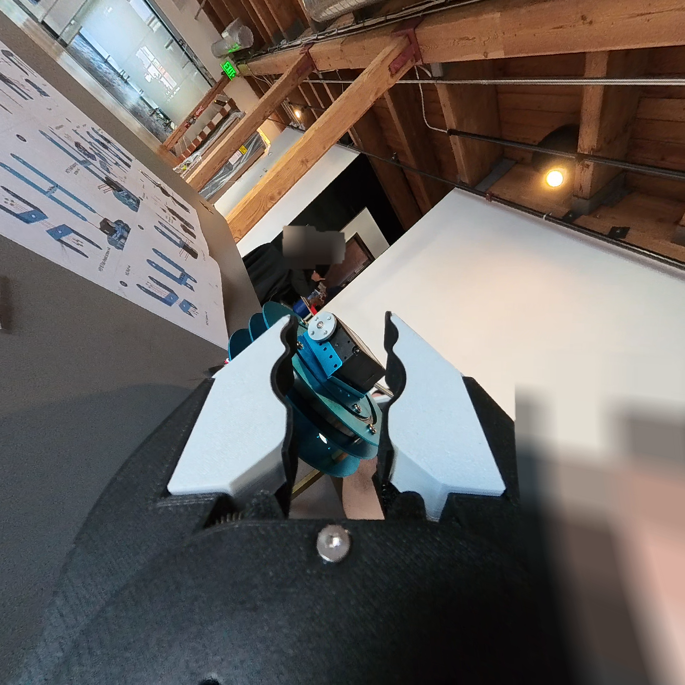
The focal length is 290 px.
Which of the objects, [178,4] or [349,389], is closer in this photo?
[349,389]

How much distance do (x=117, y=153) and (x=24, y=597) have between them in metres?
0.514

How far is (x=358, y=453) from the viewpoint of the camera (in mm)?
157

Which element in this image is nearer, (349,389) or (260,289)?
(349,389)

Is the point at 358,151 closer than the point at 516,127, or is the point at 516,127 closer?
the point at 516,127

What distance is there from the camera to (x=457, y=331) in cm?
237.8

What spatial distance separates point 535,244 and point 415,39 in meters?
1.817

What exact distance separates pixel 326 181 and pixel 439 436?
18.528ft

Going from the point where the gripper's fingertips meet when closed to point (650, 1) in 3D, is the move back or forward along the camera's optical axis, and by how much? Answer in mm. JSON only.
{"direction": "forward", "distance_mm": 959}

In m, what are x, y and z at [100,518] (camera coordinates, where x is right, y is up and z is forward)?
(-0.049, -0.035, 0.058)

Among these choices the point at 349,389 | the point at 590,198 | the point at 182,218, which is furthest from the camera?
the point at 590,198

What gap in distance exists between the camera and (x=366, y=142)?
15.570ft

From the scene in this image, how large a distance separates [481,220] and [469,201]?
36.8 centimetres

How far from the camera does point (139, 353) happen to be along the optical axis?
0.171 metres

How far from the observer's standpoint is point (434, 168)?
418.1 cm

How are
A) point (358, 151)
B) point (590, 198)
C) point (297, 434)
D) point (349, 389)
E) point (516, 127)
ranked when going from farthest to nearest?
point (358, 151)
point (516, 127)
point (590, 198)
point (349, 389)
point (297, 434)

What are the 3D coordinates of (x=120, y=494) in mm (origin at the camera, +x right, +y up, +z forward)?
(-47, -33, 61)

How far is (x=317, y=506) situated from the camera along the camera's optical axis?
0.207 m

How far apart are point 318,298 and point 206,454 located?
375.6 cm

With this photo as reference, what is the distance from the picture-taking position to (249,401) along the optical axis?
84 mm

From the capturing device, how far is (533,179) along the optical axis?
8.976 feet

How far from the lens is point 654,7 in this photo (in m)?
1.113

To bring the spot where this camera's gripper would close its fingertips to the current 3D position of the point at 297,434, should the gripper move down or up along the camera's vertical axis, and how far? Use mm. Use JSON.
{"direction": "down", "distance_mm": 59}

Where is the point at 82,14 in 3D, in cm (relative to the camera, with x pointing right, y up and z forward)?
(-410.8, 518.3, 453.6)

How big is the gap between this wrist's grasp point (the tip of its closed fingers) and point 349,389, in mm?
52

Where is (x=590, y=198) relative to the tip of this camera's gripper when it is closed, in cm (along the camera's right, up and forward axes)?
(190.6, 108.9, 205.5)

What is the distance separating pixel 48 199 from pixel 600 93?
8.749ft
